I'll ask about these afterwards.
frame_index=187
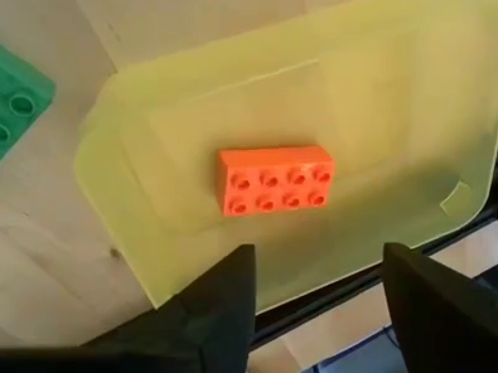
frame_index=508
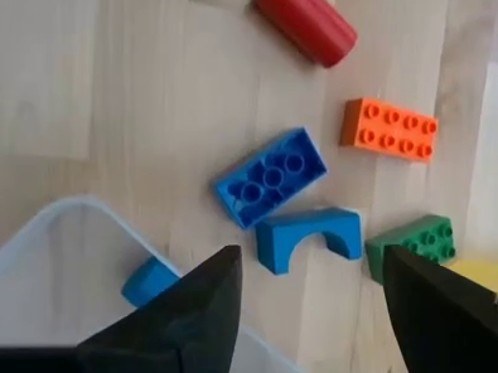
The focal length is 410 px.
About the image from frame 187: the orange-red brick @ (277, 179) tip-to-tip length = 63 mm
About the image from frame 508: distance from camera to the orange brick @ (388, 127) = 271 mm
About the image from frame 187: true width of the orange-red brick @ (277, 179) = 36 mm
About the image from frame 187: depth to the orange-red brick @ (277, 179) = 223 mm
